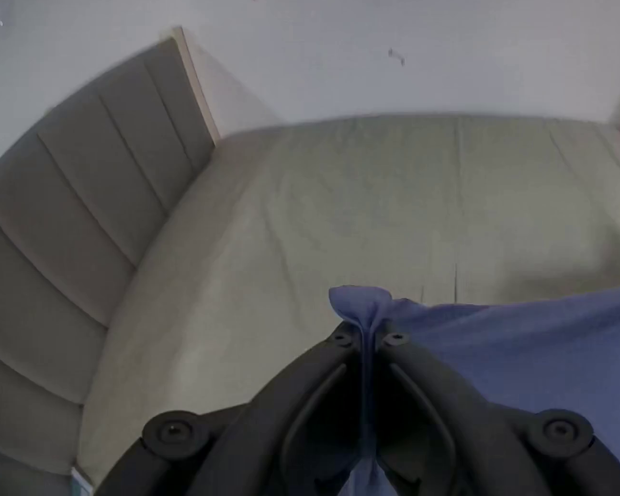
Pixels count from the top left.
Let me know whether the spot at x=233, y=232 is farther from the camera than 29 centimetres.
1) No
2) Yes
2)
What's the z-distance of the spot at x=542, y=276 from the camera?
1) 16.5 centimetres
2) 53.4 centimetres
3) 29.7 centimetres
3)
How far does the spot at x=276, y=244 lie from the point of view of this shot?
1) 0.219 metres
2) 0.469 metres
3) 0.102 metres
2)
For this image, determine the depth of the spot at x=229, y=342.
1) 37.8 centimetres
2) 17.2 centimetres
1)
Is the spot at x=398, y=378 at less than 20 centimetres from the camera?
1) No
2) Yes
2)
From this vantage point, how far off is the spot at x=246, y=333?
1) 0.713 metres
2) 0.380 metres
2)
